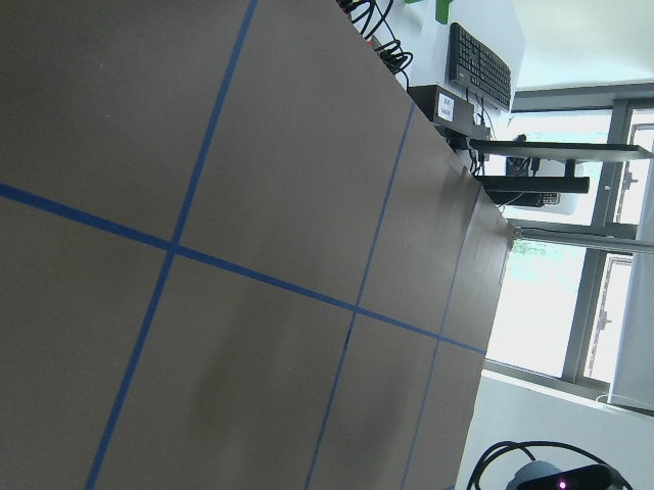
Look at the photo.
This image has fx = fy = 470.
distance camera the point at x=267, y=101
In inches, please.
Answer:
I'd estimate 23.2 in.
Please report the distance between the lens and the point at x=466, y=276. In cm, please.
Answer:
The camera is 121.6 cm from the point at x=466, y=276.
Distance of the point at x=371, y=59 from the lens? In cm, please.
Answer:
Looks like 75.4 cm.
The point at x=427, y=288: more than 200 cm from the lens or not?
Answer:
no
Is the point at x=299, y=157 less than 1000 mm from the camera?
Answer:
yes
